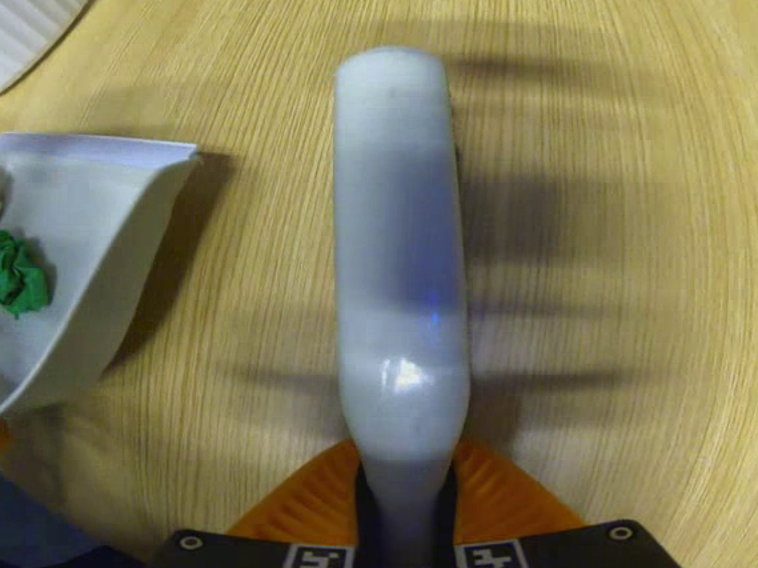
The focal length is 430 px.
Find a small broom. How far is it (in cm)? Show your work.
Location: (398, 263)
Endpoints: (338, 376), (470, 372)
Apparent span = √((470 - 338)² + (376 - 372)²) = 132 px
Physical span ≈ 3.4 cm
Distance from the camera = focal length · physical span / apparent span = 430 · 3.4 / 132 = 11.1 cm
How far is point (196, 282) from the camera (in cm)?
19.1
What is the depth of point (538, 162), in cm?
17.6
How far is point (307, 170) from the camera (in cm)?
19.3
